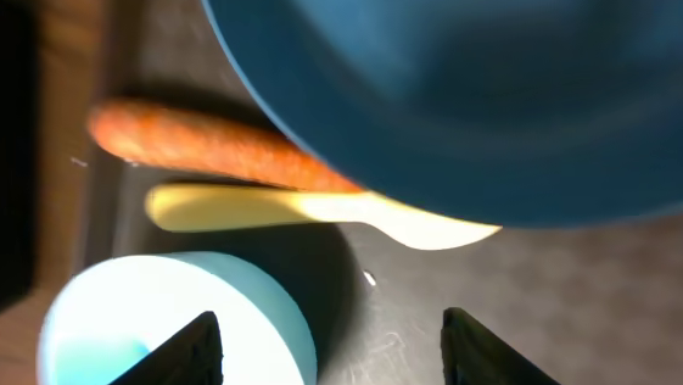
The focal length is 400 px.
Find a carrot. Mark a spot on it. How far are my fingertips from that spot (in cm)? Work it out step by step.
Where the fingertips would meet: pixel (323, 344), depth ≈ 9.5 cm
Carrot: pixel (158, 135), depth ≈ 15.6 cm
Forward = object depth - fingertip depth = 15.6 - 9.5 = 6.1 cm
Right of the fingertips ≈ -6.5 cm
Down from the fingertips ≈ -6.0 cm
Total distance = sqrt(forward^2 + right^2 + down^2) = sqrt(6.1^2 + (-6.5)^2 + (-6.0)^2) = 10.7 cm
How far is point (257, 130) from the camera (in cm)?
15.6
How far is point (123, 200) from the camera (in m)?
0.20
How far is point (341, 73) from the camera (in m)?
0.14
